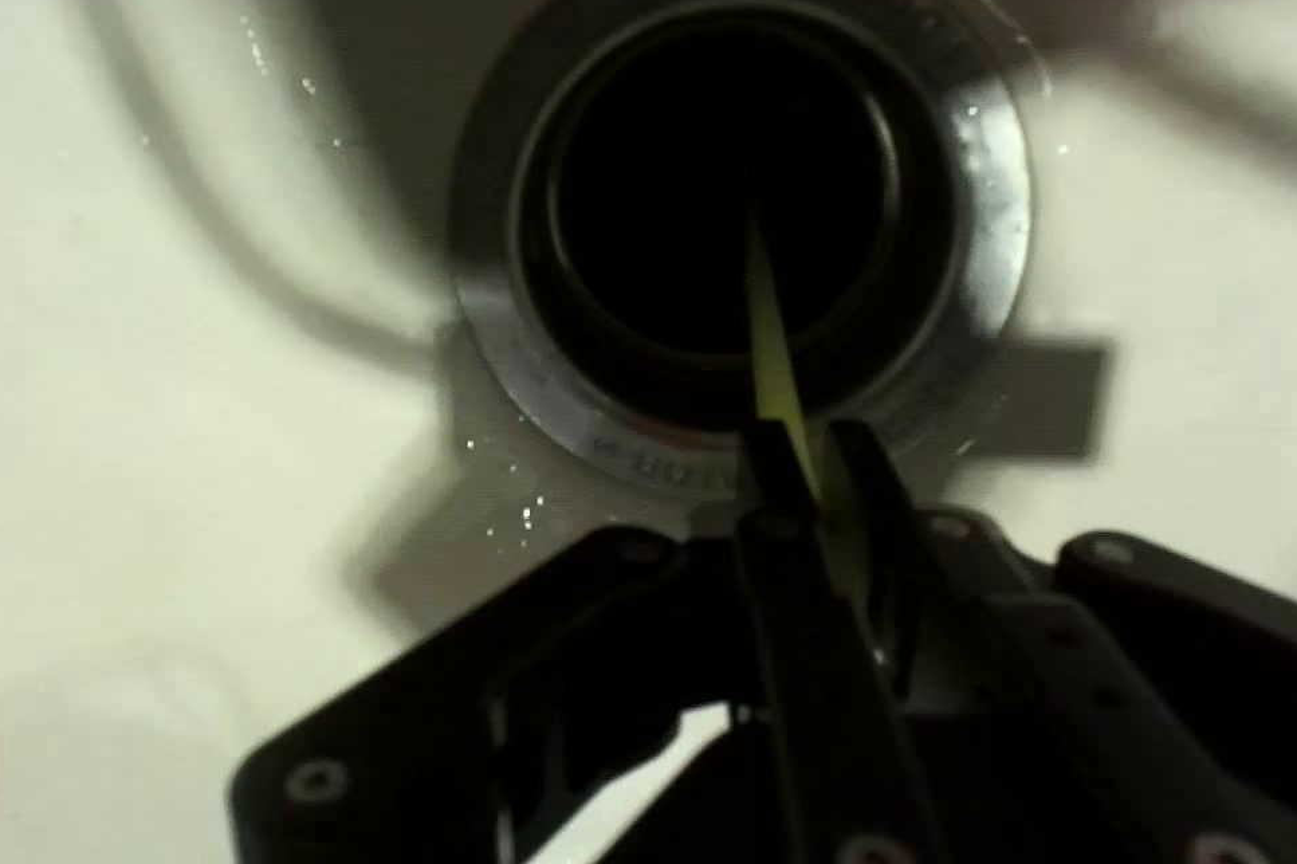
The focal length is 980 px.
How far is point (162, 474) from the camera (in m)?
0.207
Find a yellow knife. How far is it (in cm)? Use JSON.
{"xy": [774, 362], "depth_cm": 18.4}
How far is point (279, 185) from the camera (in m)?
0.187
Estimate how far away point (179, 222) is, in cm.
18.9
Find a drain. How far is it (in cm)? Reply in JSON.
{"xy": [998, 205], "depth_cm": 19.2}
